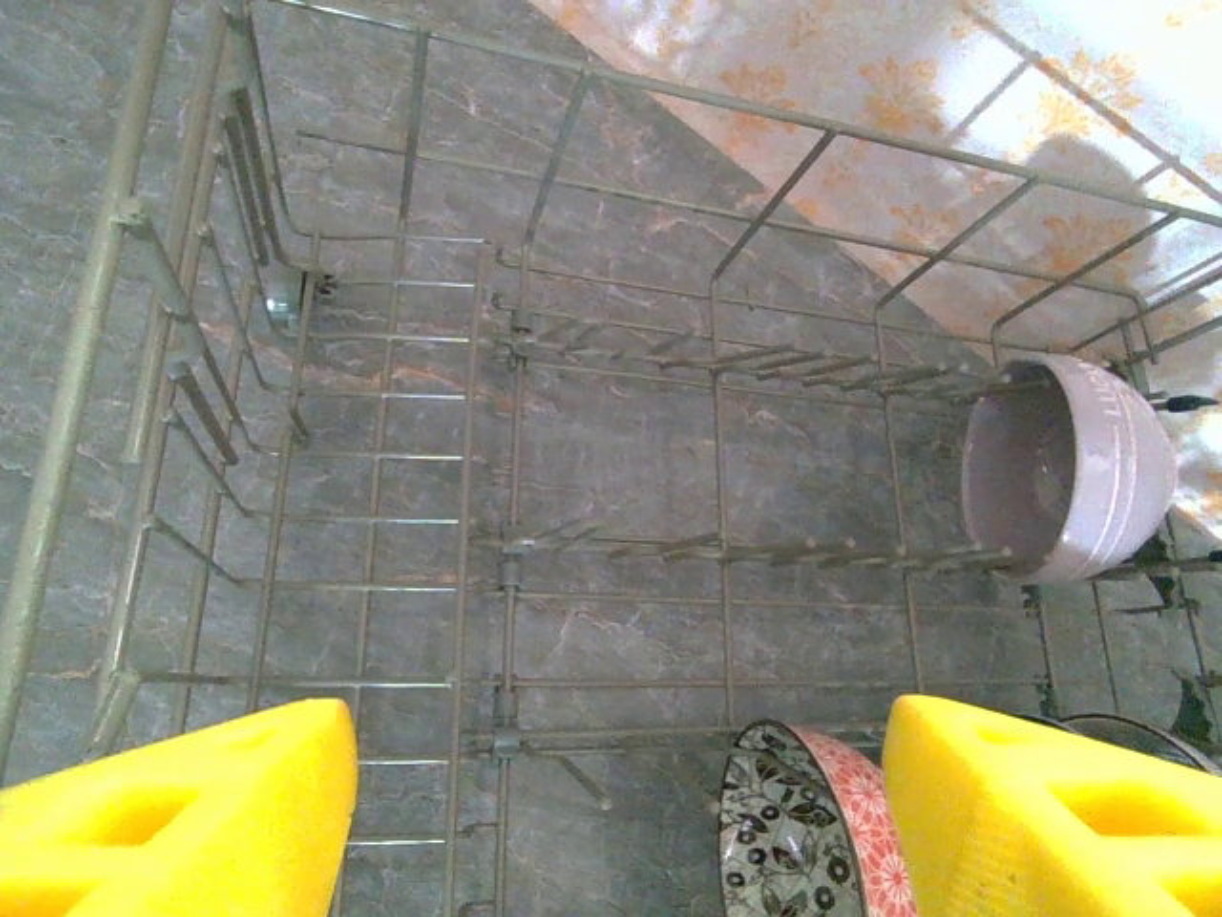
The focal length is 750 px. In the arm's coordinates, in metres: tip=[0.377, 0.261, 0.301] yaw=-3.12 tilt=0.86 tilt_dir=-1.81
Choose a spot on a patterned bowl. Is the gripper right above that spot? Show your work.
Patterned bowl: at (802, 841)
Spot straight below the gripper: (453, 735)
Offset right in the picture ~ 0.153 m
Offset up in the picture ~ -0.044 m
Picture right, in the arm's axes = (cos(yaw), sin(yaw)) = (cos(-3.12), sin(-3.12)) = (-1.000, -0.022)
Picture up, in the arm's axes = (-sin(yaw), cos(yaw)) = (0.022, -1.000)
Move = offset right * picture right + offset up * picture up = 0.153 * (-1.000, -0.022) + (-0.044) * (0.022, -1.000) = (-0.154, 0.041) m
Goal = tip + move = (0.377, 0.261) + (-0.154, 0.041) = (0.223, 0.302) m
Length of the move = sqrt((-0.154)**2 + 0.041**2) = 0.159 m
Lined up (within 0.02 m)? 0.159 >= 0.02, so no
